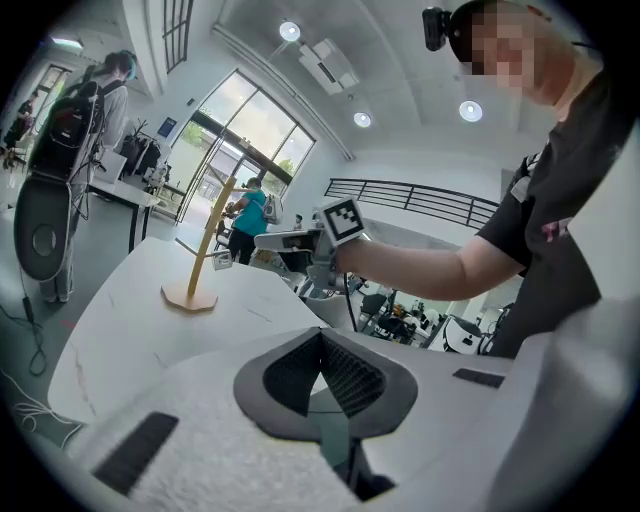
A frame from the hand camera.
Range to the surface at (372, 179) in feet? Leave out the unit. 14.1
Is the surface at (417, 195) less than 20 ft out from the lens? (Y/N) Y
Please report the distance between the lens and the tree @ (201, 256). Report lengths in feet. Leave out the unit. 1.1
